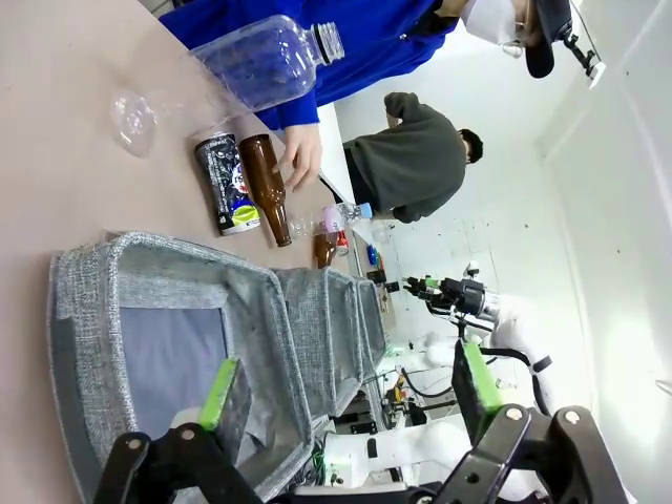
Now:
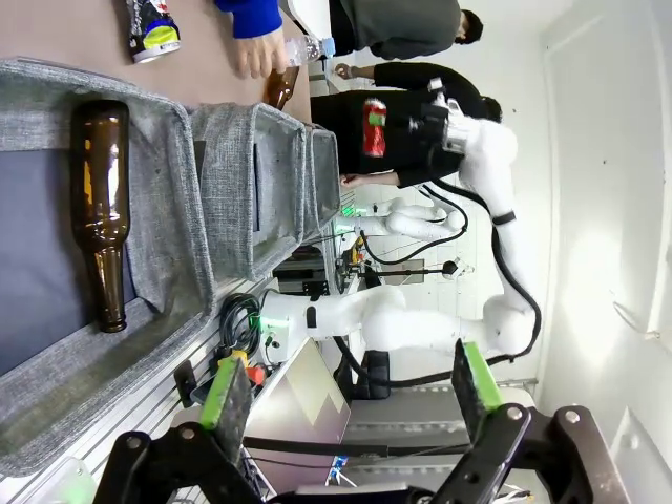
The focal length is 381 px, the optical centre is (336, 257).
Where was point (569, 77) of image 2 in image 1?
[570, 177]
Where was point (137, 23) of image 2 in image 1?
[223, 202]
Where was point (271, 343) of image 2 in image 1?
[335, 480]
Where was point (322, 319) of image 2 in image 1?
[382, 449]
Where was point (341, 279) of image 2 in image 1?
[388, 419]
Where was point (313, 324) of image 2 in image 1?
[374, 455]
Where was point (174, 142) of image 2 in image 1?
[270, 304]
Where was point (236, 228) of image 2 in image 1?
[320, 371]
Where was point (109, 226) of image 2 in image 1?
hidden
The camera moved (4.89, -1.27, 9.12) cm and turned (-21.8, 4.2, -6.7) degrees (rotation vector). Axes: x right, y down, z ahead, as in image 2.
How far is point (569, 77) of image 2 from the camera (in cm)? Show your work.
Same point in image 1: (570, 177)
Lens distortion: too large to triangulate
Depth ≈ 267.6 cm
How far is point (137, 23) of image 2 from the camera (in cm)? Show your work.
Same point in image 1: (223, 202)
Lens distortion: too large to triangulate
Depth ≈ 29.6 cm
